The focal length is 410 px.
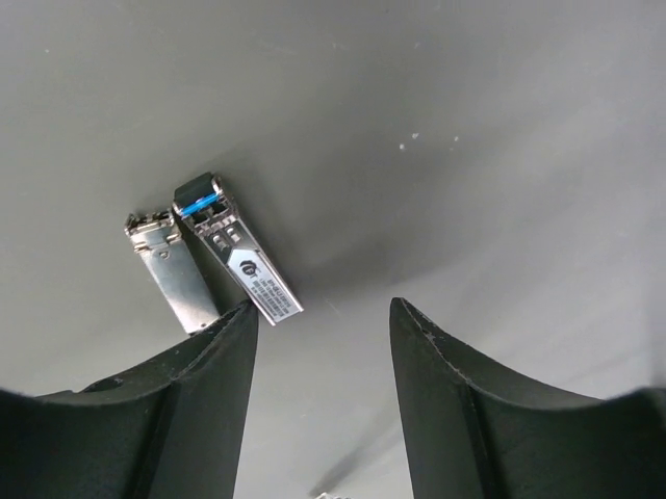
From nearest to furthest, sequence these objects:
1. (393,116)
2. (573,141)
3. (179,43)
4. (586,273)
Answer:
(179,43), (393,116), (573,141), (586,273)

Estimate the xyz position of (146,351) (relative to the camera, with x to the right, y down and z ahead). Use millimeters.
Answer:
(-68, 36, 148)

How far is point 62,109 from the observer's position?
0.101 m

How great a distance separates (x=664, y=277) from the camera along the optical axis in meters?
0.200

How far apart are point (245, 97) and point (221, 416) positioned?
0.082 m

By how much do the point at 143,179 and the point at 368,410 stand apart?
5.85 inches

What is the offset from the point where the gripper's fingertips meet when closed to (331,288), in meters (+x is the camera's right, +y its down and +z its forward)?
(0.003, -0.007, 0.004)

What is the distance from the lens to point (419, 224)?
0.482ft

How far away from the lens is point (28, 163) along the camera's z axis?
106mm

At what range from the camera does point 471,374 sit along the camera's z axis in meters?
0.082

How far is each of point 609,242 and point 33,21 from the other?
21.2 cm

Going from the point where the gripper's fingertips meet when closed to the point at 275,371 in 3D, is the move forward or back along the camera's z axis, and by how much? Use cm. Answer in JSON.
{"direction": "forward", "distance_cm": 2.1}

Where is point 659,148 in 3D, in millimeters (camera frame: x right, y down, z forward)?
(125, -40, 154)

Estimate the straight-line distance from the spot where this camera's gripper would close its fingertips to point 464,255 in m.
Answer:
0.060

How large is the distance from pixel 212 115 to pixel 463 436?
0.097 m

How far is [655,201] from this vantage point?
0.169m

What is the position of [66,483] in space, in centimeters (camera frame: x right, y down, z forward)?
(-3.0, 2.6, 4.6)

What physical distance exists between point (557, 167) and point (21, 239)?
17.7 cm

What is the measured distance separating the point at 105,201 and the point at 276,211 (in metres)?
0.049

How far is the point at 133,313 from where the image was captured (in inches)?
5.45

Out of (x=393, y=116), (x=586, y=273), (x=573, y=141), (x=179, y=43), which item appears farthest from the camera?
(x=586, y=273)

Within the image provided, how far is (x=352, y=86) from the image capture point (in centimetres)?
11.5

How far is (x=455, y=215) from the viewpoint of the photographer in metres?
0.148

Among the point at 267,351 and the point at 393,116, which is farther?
the point at 267,351

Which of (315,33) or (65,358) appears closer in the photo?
(315,33)

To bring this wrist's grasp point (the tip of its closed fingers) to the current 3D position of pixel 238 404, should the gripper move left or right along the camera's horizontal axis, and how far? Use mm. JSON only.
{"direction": "left", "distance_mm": 23}

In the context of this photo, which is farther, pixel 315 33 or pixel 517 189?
pixel 517 189
